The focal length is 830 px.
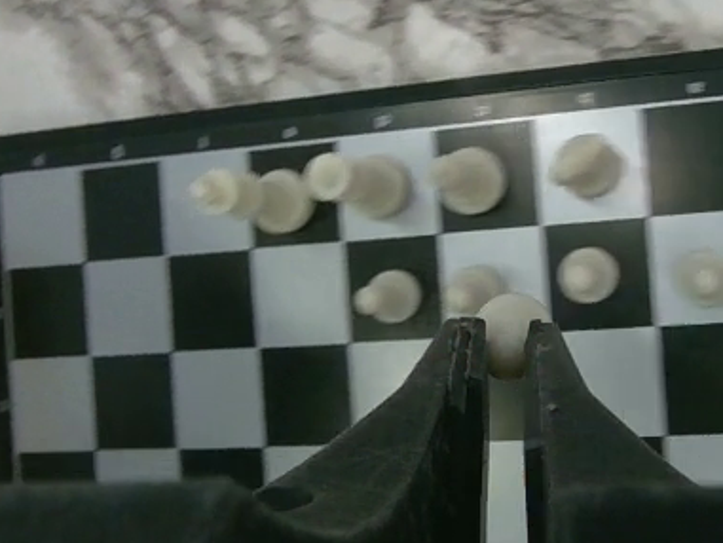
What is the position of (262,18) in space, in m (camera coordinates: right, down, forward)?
(-0.033, -0.088, 0.294)

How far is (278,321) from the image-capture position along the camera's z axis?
0.274 metres

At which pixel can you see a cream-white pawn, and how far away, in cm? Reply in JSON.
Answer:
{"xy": [509, 329], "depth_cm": 14.8}

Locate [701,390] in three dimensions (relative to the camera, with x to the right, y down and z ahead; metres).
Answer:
(0.096, 0.034, 0.222)

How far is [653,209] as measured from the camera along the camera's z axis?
0.740 feet

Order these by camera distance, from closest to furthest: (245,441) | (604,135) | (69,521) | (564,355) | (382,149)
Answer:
(69,521)
(564,355)
(604,135)
(382,149)
(245,441)

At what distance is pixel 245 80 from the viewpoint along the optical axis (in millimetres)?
297

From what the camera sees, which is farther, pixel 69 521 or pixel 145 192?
pixel 145 192

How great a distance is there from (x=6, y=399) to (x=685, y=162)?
0.800ft

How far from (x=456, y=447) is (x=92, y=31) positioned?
273mm

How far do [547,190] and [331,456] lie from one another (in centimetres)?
16.5

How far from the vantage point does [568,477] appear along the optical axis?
7.7 centimetres

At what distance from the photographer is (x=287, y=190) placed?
26.1cm

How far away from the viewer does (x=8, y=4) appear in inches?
13.21

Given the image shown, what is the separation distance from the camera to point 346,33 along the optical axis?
11.07 inches

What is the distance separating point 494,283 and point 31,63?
199 mm

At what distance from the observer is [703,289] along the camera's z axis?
218 mm
